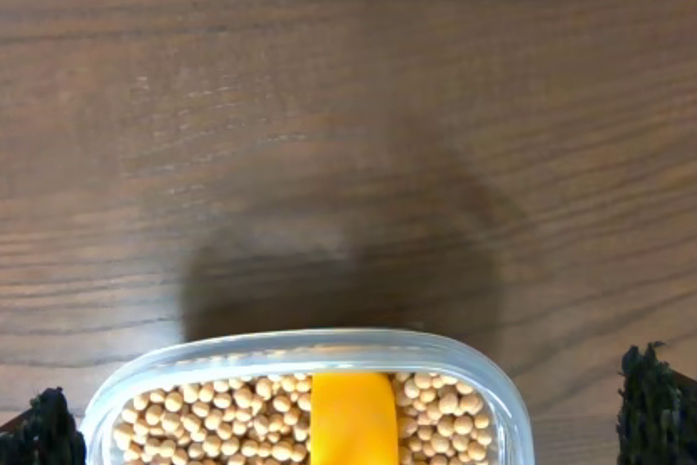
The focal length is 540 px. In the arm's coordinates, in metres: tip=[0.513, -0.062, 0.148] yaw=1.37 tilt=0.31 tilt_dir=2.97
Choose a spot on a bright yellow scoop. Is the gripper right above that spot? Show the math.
Bright yellow scoop: pixel (355, 417)
Spot straight below the gripper: (334, 267)
Error right in the image ~ 0.007 m
Error up in the image ~ -0.040 m
Image right, in the arm's axes = (cos(yaw), sin(yaw)) = (cos(1.37), sin(1.37)) = (0.199, 0.980)
Image up, in the arm's axes = (-sin(yaw), cos(yaw)) = (-0.980, 0.199)
Move = error right * image right + error up * image up = 0.007 * (0.199, 0.980) + (-0.040) * (-0.980, 0.199) = (0.041, -0.001) m
Target = tip + move = (0.513, -0.062) + (0.041, -0.001) = (0.554, -0.063) m
Length of the move = sqrt(0.041**2 + (-0.001)**2) = 0.041 m
Lined up (within 0.02 m)? 0.041 >= 0.02, so no
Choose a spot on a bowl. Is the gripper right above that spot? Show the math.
Bowl: pixel (325, 350)
Spot straight below the gripper: (334, 267)
Error right in the image ~ -0.003 m
Error up in the image ~ -0.016 m
Image right, in the arm's axes = (cos(yaw), sin(yaw)) = (cos(1.37), sin(1.37)) = (0.199, 0.980)
Image up, in the arm's axes = (-sin(yaw), cos(yaw)) = (-0.980, 0.199)
Move = error right * image right + error up * image up = -0.003 * (0.199, 0.980) + (-0.016) * (-0.980, 0.199) = (0.015, -0.006) m
Target = tip + move = (0.513, -0.062) + (0.015, -0.006) = (0.528, -0.068) m
Length of the move = sqrt(0.015**2 + (-0.006)**2) = 0.016 m
Lined up (within 0.02 m)? 0.016 < 0.02, so yes
